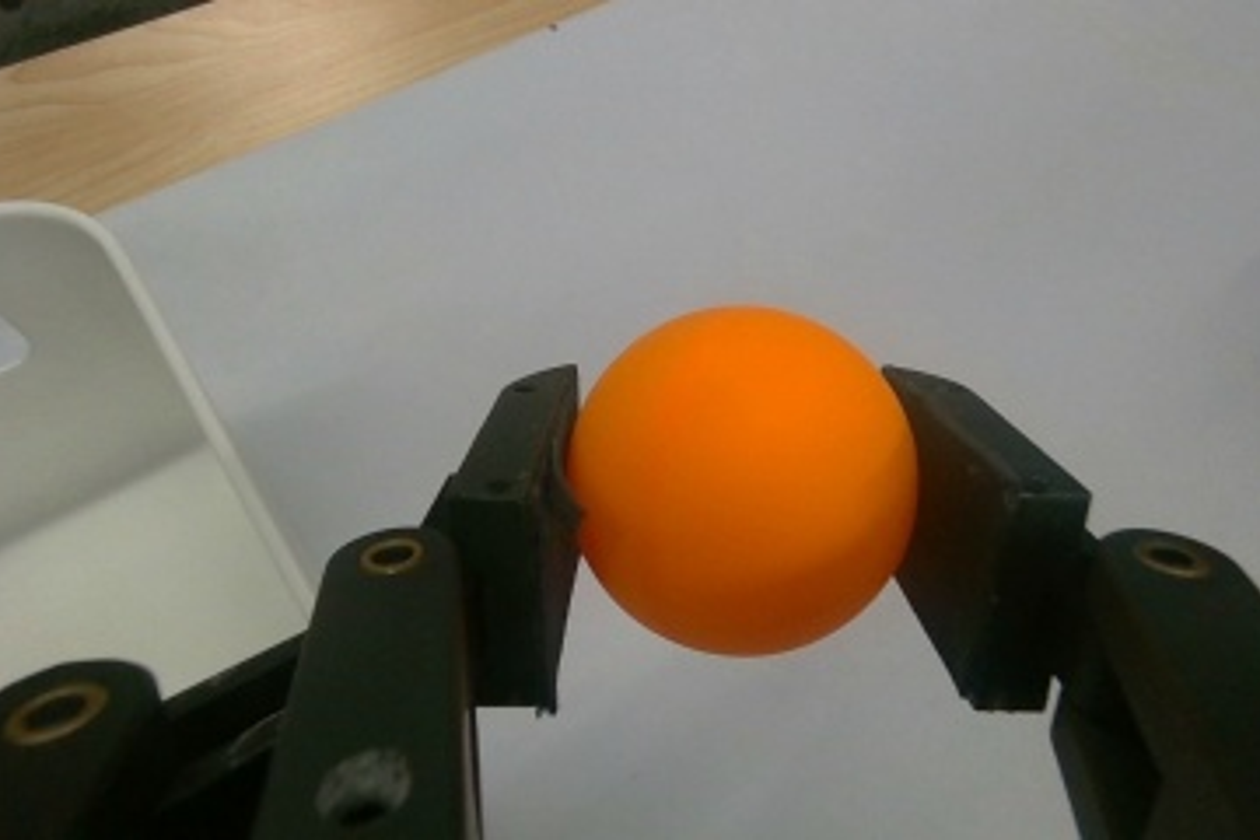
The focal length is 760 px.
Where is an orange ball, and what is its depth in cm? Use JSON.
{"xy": [740, 446], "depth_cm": 8.3}
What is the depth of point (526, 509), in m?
0.076
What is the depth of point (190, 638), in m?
0.209
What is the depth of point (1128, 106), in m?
0.367
